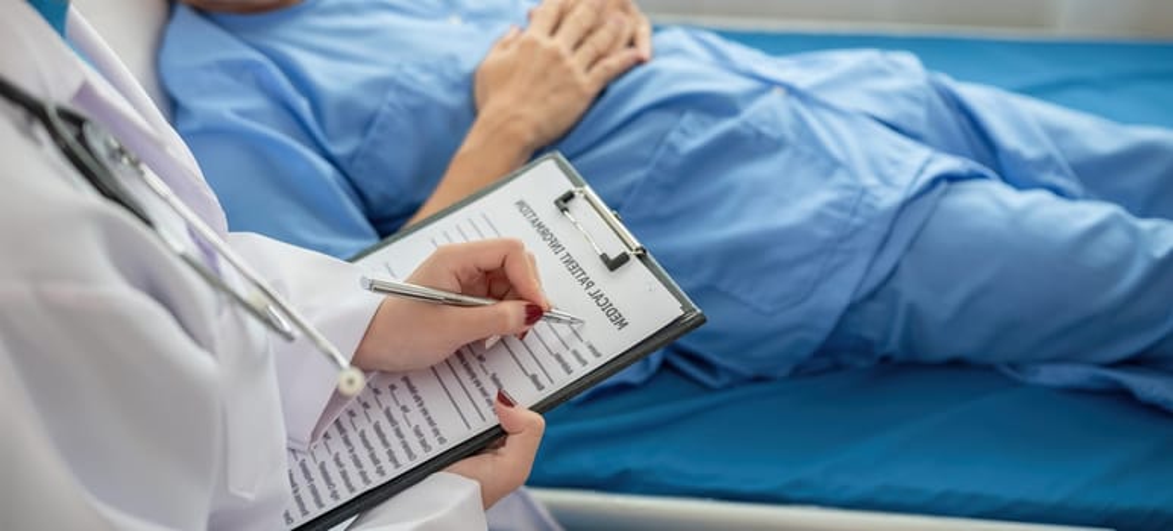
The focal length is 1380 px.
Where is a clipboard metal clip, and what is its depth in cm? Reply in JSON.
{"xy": [606, 219], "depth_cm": 86.7}
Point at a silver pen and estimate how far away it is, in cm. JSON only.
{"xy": [449, 298], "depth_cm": 79.3}
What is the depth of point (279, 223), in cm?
101.4
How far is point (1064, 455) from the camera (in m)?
1.009
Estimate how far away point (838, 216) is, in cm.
102.4
